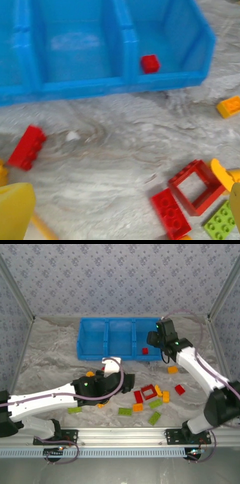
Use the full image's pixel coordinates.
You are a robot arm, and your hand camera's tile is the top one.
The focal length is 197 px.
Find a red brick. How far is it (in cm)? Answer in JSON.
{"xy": [171, 212], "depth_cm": 28.3}
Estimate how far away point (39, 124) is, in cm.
33.0
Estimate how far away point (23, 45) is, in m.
0.259
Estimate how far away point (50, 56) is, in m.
0.393
